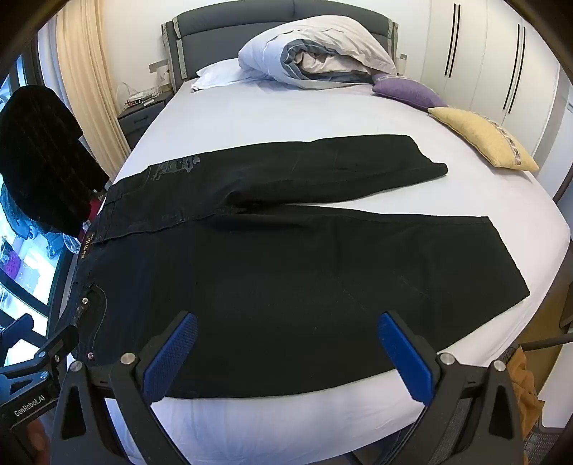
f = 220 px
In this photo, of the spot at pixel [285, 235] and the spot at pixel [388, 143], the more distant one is the spot at pixel [388, 143].
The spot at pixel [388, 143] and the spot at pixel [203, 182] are 0.419 metres apart.
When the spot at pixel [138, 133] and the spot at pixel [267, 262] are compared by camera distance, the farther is the spot at pixel [138, 133].
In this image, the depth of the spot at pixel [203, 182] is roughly 0.355 metres.
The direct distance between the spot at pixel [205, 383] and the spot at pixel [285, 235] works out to 0.208 metres.
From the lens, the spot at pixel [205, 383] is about 0.187 metres away.
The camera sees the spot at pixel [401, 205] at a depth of 0.341 metres.
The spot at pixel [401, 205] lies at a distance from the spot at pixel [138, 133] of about 1.935 metres.
